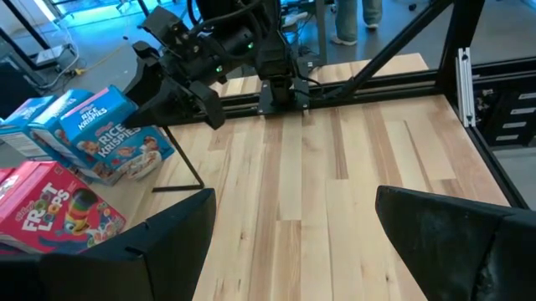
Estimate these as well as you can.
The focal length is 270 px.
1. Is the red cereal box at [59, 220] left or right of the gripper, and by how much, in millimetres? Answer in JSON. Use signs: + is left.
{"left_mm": 224}
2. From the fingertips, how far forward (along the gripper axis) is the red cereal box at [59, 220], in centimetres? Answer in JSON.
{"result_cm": 13}
